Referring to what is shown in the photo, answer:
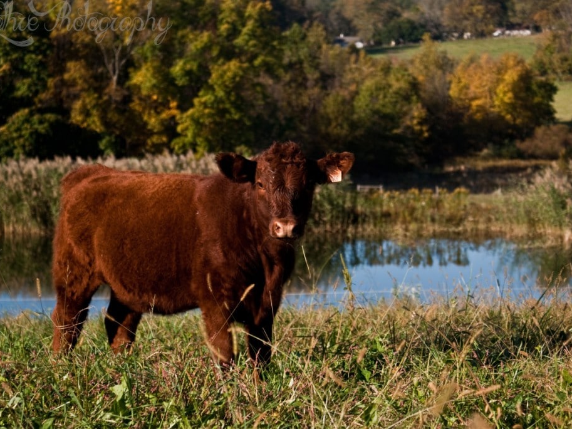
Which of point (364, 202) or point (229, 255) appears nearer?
point (229, 255)

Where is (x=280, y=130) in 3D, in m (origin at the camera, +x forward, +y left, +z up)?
(47.73, 0.31, 4.69)

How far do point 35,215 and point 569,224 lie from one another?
1422 centimetres

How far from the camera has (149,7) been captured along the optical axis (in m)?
39.1

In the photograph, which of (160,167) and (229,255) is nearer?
(229,255)

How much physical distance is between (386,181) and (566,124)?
13.5 m

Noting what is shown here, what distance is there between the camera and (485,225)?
25235mm

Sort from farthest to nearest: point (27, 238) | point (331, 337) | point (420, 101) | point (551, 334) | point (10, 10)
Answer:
point (420, 101), point (10, 10), point (27, 238), point (551, 334), point (331, 337)

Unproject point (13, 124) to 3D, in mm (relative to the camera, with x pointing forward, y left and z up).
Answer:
(38137, 12122, 3986)

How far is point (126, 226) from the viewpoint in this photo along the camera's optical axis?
6.32 meters

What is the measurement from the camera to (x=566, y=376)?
16.0 ft

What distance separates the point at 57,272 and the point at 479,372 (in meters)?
3.49

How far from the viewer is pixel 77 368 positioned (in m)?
4.73

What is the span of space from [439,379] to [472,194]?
31.3 meters

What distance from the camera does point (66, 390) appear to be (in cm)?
450

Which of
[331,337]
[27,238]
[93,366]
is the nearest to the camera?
[93,366]

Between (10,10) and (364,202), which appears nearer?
(364,202)

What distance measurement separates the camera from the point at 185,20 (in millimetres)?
45264

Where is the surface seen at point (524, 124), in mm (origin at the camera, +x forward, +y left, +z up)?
(57847, -16237, 6137)

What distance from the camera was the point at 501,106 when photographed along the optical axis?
199 feet

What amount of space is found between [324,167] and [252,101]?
124 ft

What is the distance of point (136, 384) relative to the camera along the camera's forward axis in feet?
14.6

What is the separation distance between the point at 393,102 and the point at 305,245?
36586 millimetres
